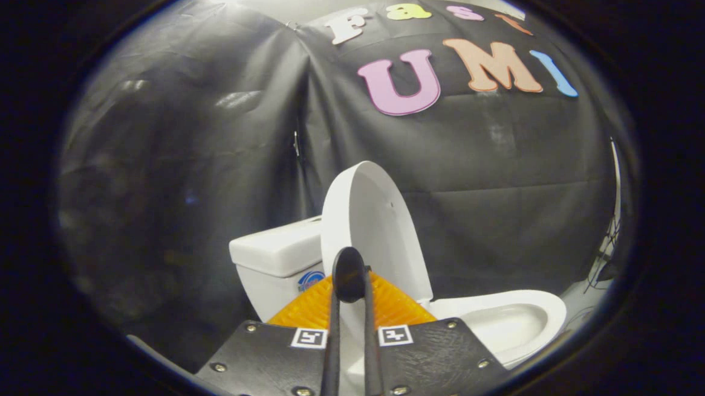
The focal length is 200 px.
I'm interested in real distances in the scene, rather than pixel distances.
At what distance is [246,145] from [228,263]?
0.414m

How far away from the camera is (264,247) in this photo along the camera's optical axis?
6.47 inches

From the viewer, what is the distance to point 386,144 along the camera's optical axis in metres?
0.713

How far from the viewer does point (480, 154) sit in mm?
549

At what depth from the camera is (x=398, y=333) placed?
60mm

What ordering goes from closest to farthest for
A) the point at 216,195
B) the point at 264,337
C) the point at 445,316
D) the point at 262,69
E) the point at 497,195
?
1. the point at 264,337
2. the point at 445,316
3. the point at 216,195
4. the point at 497,195
5. the point at 262,69

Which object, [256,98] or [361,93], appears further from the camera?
[361,93]

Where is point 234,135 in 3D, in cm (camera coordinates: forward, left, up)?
(52.7, 38.0, 23.2)

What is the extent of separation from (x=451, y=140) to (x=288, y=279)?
66.8cm

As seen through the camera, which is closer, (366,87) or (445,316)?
(445,316)

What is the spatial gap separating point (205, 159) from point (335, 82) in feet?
2.211

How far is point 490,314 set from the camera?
29.4cm

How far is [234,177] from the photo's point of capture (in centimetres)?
51.4

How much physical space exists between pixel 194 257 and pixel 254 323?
505mm

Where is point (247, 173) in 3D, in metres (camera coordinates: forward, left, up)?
(0.540, 0.318, 0.086)

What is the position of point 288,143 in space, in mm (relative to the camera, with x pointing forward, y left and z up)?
(672, 232, 229)

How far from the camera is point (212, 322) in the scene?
33.9cm

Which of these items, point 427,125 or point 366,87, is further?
point 366,87

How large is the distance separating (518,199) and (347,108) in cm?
77.1

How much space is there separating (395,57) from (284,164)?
0.690 m

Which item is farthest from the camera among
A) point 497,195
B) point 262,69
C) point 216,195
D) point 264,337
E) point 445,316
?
point 262,69

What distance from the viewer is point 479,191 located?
0.563 m

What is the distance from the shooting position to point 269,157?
0.594 meters
